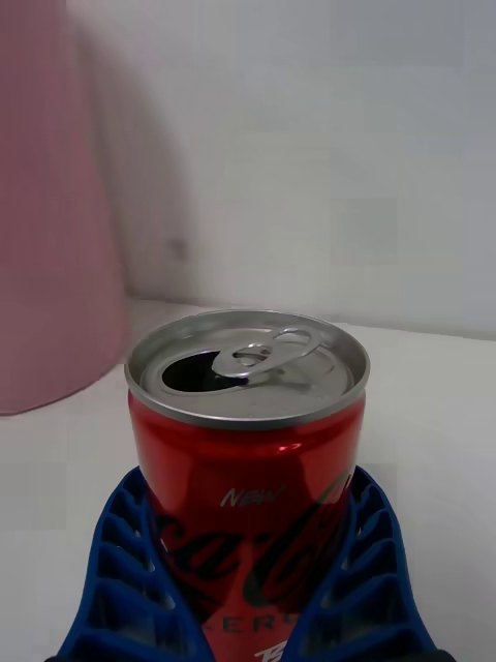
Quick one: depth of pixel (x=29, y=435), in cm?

23.0 centimetres

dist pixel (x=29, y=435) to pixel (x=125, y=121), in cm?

21.5 centimetres

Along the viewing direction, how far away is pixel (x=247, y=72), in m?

0.245 metres

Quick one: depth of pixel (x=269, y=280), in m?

0.321 metres

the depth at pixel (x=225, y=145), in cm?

27.1 centimetres

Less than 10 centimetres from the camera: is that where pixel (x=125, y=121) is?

No

